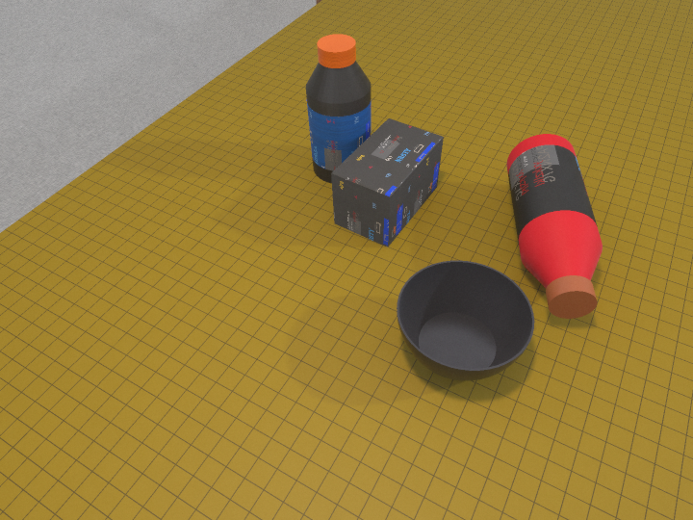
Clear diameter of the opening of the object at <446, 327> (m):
0.08
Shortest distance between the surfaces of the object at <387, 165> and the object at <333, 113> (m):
0.01
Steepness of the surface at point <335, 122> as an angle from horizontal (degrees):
90
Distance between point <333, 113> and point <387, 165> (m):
0.06
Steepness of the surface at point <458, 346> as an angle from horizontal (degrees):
0
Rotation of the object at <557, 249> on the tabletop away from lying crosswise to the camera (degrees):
84
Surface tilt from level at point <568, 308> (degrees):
90
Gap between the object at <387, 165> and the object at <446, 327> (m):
0.06
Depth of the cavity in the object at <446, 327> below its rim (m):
0.04
